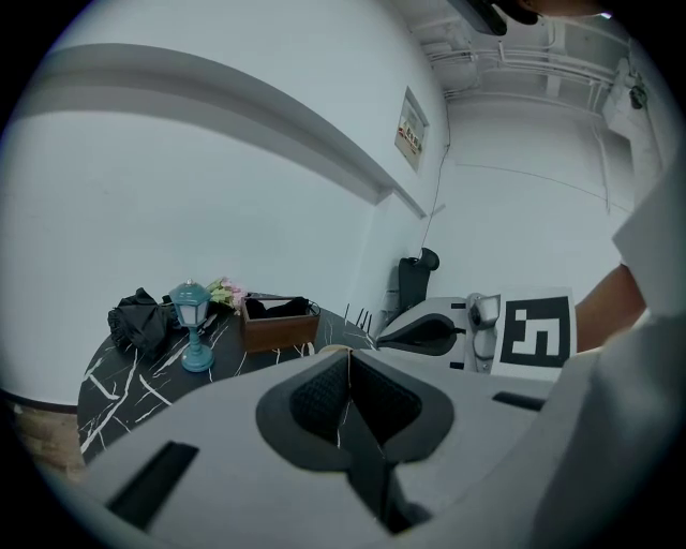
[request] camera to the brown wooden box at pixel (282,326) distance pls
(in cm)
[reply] 38.0 cm.
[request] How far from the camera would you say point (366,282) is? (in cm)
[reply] 115.2 cm from the camera.
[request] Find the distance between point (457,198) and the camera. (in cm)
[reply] Around 127.8 cm.
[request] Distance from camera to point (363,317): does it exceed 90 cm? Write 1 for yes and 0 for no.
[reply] 1
